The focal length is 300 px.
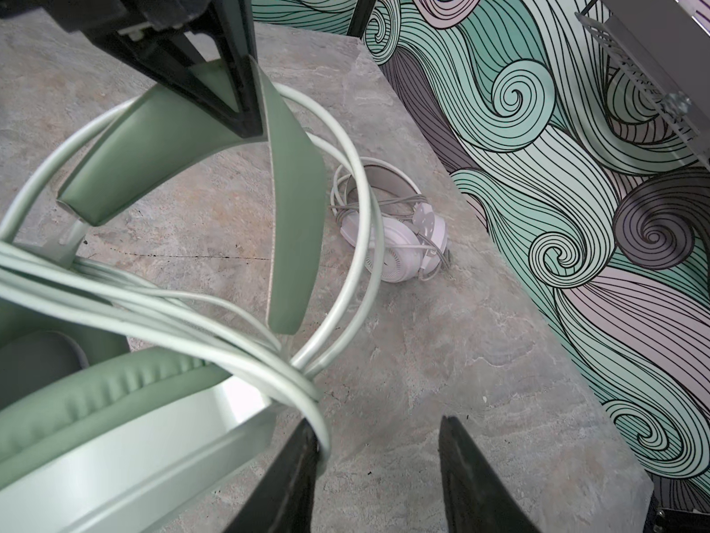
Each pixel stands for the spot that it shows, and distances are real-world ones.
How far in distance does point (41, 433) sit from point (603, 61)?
2.226ft

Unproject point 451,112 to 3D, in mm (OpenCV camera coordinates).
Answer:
(223, -328, 661)

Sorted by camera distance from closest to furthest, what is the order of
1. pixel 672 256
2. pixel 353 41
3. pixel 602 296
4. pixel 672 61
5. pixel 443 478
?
pixel 443 478 < pixel 672 61 < pixel 672 256 < pixel 602 296 < pixel 353 41

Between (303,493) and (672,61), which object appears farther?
(672,61)

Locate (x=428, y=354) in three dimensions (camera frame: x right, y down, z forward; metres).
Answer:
(0.115, 0.126, 0.452)

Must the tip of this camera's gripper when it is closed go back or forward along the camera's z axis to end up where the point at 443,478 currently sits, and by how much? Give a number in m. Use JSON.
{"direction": "back", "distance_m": 0.022}

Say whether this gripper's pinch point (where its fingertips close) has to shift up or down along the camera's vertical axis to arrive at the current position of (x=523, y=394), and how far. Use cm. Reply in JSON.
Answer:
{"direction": "down", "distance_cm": 15.4}

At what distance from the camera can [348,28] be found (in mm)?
789

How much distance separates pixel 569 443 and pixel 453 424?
574 millimetres

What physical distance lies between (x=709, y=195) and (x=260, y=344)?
0.61 meters

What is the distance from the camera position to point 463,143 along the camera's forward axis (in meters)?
0.66

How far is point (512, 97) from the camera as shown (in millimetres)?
554

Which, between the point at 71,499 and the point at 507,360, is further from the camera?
the point at 507,360

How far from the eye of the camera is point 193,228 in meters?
0.40

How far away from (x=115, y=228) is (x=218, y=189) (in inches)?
4.84

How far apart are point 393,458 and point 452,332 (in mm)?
204

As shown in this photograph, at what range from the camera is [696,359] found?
43.7 cm

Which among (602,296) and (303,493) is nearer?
(303,493)

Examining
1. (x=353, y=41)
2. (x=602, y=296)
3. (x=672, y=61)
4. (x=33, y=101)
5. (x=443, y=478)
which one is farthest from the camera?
(x=353, y=41)

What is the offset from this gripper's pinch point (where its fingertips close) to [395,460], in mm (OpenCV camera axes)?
(45, 174, 274)

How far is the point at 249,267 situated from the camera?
0.40 m

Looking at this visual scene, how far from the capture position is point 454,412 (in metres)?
0.43

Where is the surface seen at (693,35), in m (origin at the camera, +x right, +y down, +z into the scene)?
(0.330, -0.212, 0.261)

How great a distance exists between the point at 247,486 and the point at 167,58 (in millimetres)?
335

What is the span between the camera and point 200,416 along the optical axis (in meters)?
0.10

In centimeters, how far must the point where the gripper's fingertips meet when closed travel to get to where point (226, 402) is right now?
5.0

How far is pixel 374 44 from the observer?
77.8 centimetres
